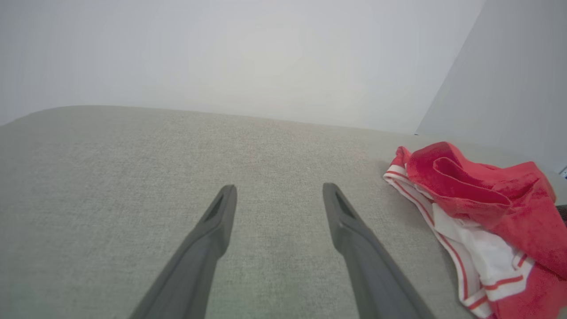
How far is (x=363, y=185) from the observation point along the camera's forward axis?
0.257 meters

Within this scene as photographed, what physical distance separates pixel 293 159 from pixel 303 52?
1.216 ft

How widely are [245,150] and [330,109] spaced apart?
417 millimetres

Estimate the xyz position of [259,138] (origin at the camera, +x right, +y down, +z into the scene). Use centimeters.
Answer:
(-3.4, -1.8, 32.3)

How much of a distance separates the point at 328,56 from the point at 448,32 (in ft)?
1.053

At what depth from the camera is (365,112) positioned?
0.659 metres

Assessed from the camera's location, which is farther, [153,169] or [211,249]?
[153,169]

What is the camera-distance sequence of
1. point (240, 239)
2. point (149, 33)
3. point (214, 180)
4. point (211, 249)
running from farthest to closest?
1. point (149, 33)
2. point (214, 180)
3. point (240, 239)
4. point (211, 249)

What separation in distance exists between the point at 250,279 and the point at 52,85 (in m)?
0.713

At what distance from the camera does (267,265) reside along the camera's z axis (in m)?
0.167

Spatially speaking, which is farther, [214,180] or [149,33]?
[149,33]

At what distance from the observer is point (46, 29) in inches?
17.84

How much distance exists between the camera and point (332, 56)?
0.558 m

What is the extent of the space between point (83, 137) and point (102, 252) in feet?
0.660

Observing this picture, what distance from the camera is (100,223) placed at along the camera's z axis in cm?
17.7

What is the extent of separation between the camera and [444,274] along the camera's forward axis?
0.596ft

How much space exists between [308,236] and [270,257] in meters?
0.039

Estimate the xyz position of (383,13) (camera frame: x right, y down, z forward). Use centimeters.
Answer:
(24.6, -33.2, 51.4)

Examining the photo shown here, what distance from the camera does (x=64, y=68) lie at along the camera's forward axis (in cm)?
50.2

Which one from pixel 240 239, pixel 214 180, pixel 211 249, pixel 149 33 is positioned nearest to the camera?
pixel 211 249

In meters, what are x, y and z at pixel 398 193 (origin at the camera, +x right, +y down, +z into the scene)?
(0.137, 0.051, 0.254)

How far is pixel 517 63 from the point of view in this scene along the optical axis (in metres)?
0.491

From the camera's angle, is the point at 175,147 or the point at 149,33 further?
the point at 149,33
